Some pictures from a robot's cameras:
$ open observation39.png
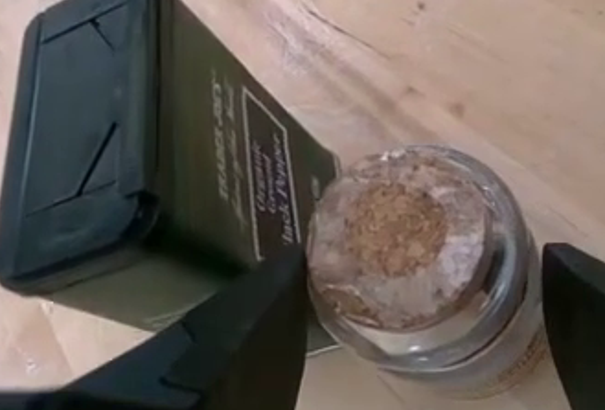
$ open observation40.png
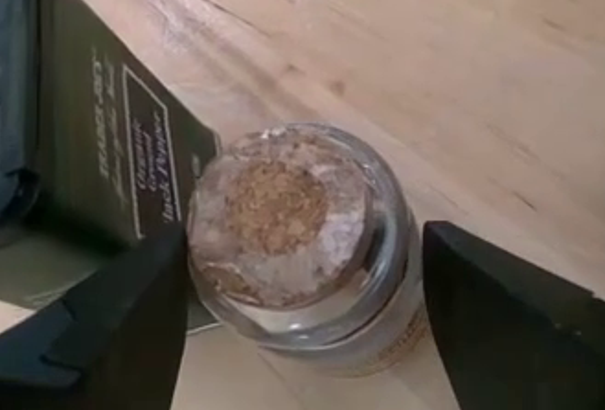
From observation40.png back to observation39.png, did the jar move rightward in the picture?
Yes.
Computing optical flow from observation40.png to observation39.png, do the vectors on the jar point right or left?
Right.
